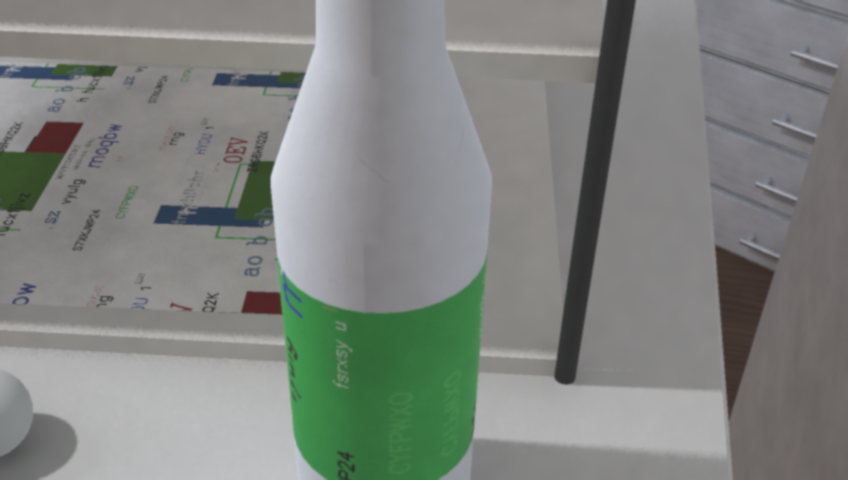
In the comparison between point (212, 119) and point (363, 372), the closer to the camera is point (363, 372).
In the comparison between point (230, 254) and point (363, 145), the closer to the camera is point (363, 145).
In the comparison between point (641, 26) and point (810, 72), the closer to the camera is point (641, 26).
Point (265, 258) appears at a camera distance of 17.5 inches.
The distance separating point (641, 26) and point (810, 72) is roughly 37.6 inches.
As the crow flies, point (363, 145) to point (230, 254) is 8.7 inches.
